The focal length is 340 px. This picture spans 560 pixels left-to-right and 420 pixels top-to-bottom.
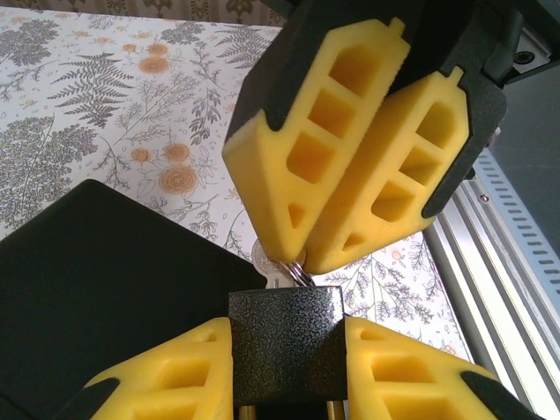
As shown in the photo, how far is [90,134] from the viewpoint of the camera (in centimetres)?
39.0

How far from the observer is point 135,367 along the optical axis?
6.7 cm

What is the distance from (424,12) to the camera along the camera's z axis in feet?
0.321

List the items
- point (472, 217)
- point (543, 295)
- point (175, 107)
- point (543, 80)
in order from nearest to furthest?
point (543, 295) < point (472, 217) < point (175, 107) < point (543, 80)

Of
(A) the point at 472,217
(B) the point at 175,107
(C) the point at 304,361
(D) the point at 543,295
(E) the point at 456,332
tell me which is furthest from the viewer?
(B) the point at 175,107

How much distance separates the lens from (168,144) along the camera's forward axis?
15.54 inches

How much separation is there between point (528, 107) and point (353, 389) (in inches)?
24.61

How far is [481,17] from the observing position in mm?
86

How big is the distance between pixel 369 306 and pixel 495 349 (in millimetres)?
114

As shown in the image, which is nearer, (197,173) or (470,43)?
(470,43)

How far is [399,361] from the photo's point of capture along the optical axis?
7.0 cm

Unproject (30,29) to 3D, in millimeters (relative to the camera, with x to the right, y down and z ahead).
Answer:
(-363, -262, 498)

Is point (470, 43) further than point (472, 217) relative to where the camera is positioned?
No

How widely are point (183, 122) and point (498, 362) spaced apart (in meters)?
0.407

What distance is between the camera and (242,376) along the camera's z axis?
0.081 m

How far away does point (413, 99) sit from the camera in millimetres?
89

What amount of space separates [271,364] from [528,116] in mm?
597

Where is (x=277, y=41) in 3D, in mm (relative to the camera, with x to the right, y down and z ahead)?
(-1, -43, 88)

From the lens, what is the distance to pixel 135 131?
400mm

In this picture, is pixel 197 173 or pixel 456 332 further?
pixel 197 173

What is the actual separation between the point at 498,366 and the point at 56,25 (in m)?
0.700

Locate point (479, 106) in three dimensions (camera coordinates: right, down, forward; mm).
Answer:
(54, -28, 92)

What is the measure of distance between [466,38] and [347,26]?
3.4cm
